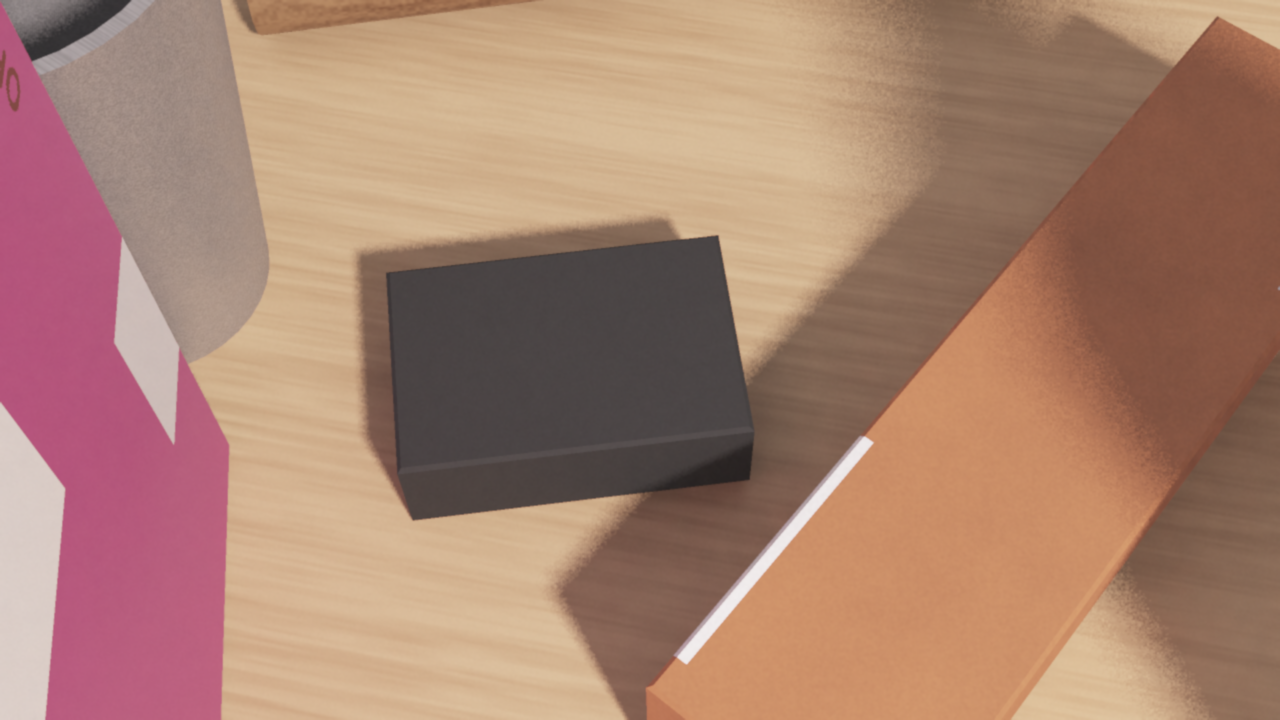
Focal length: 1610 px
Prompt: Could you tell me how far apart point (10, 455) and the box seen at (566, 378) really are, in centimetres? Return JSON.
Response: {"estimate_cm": 11.8}

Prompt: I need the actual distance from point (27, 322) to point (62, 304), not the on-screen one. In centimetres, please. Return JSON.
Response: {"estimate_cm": 1.5}

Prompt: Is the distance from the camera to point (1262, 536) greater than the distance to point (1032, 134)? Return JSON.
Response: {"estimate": false}

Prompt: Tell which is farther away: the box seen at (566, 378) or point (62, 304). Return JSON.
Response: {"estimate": "box seen at (566, 378)"}

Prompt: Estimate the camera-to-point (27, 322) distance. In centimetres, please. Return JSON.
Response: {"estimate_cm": 20.2}

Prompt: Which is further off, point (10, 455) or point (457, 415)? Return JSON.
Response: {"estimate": "point (457, 415)"}

